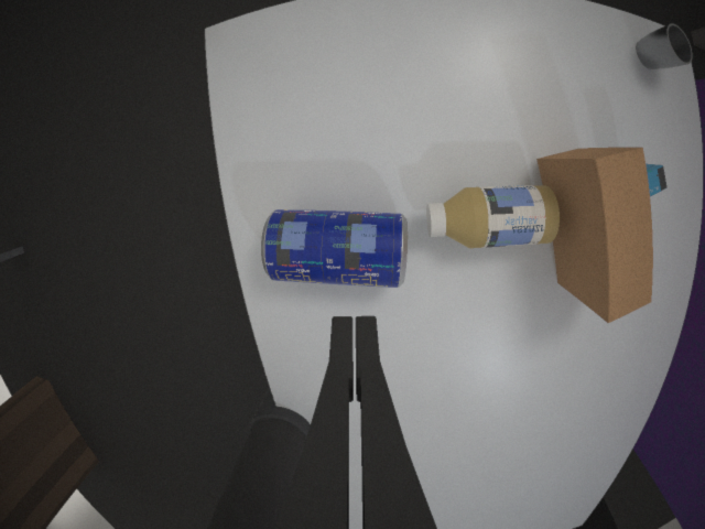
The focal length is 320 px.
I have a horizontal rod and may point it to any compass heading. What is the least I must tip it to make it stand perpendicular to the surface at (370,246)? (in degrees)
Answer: 72
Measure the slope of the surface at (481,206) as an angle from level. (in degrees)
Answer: 29
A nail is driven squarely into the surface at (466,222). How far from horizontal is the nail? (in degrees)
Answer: 58
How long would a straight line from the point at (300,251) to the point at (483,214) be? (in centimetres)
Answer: 15.3
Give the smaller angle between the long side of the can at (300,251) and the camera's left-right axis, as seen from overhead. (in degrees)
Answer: 1
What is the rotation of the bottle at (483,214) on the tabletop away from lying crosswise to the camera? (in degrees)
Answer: 6
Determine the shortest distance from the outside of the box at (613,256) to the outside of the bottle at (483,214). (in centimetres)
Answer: 1.0
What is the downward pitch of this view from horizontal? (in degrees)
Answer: 72
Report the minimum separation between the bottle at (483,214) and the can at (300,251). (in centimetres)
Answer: 2.0
